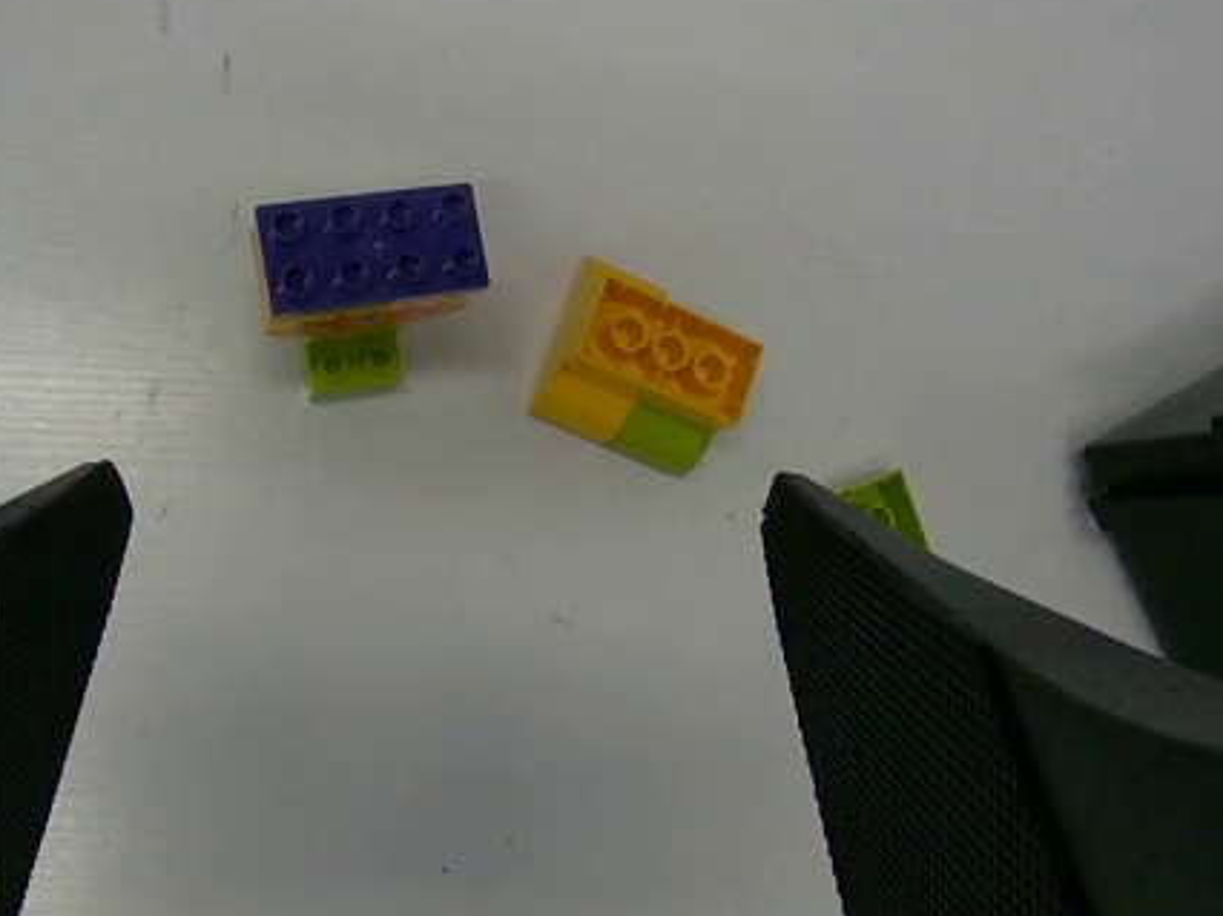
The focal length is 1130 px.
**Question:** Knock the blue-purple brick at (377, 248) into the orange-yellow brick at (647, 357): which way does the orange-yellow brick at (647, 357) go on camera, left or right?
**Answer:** right

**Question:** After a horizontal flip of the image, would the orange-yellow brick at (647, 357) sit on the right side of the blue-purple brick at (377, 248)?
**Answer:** no

